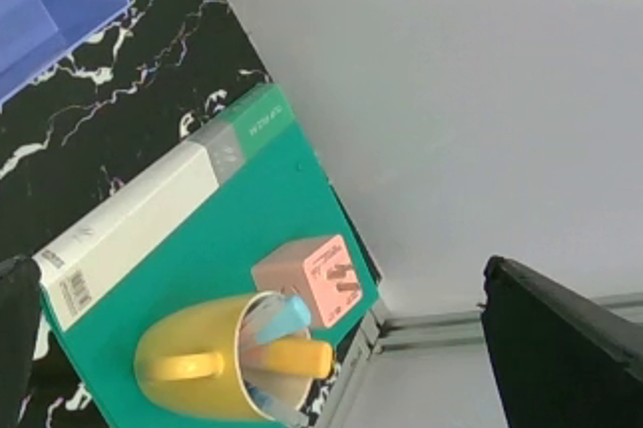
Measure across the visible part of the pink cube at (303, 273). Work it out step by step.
Actual span ≈ 7.9 cm
Endpoints: (291, 241), (324, 328)
Span in pixels = √((324 - 291)² + (328 - 241)²) = 93 px
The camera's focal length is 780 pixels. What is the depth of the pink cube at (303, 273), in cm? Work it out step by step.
Distance = focal length · actual span / span in pixels = 780 · 7.9 / 93 = 66.3 cm
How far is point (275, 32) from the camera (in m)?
0.712
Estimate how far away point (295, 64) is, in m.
0.723
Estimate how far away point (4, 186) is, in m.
0.487
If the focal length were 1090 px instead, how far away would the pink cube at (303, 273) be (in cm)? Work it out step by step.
Distance = focal length · actual span / span in pixels = 1090 · 7.9 / 93 = 92.6 cm
